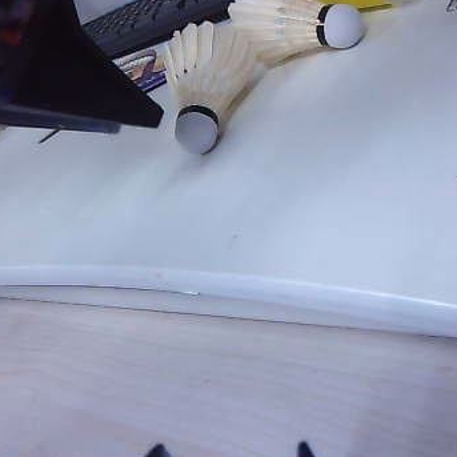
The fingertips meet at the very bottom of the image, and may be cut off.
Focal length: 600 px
Q1. What distance separates the shuttlecock at 287,23 from the camera? Tell me briefly.
A1. Estimated at 396mm.

Q2. am I lined up on the shuttlecock at 287,23 to within 29mm
A2. Yes

